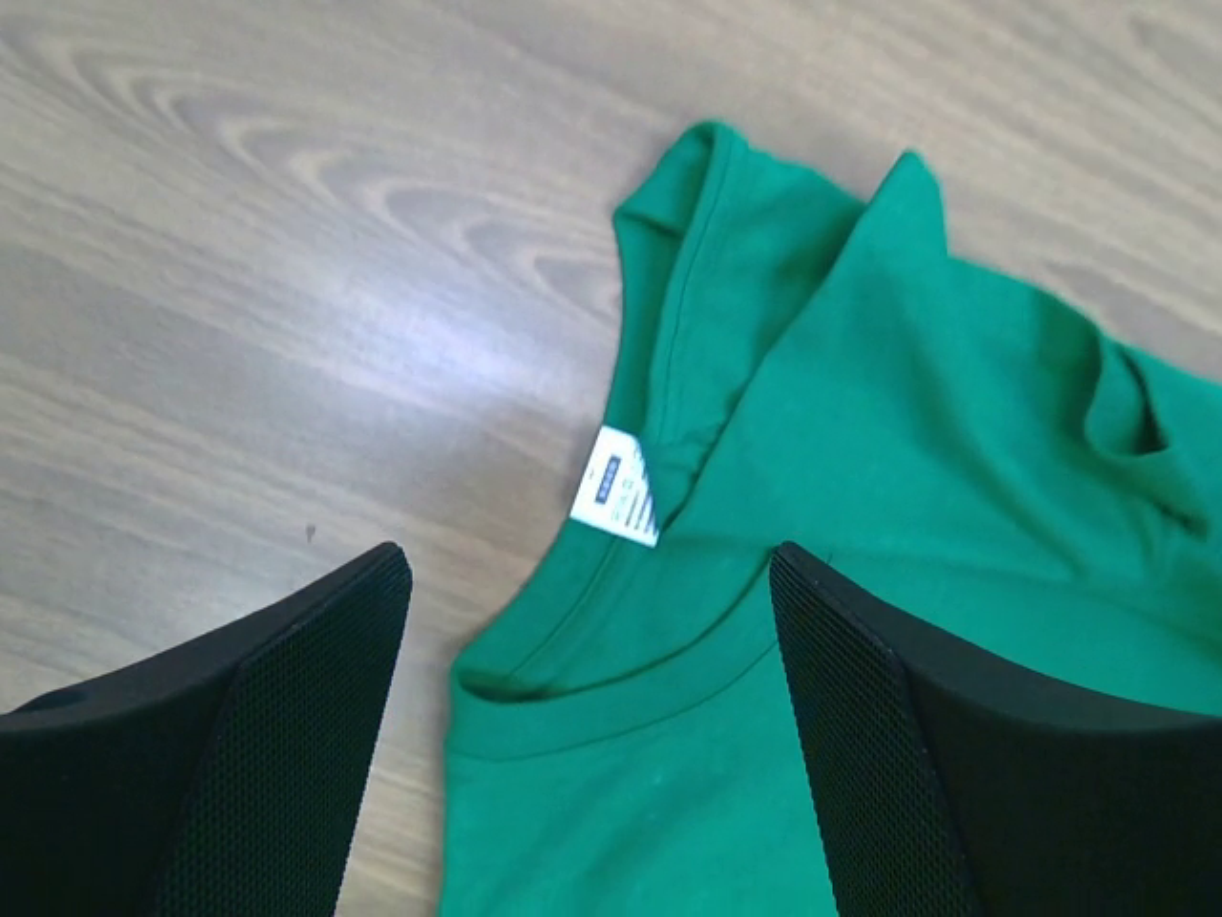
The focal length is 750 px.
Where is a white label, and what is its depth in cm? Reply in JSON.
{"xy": [613, 501], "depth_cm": 23.5}
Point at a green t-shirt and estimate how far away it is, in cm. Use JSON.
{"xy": [833, 386], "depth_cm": 24.5}
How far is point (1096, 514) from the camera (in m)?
0.270
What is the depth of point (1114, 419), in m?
0.255
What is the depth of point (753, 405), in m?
0.239
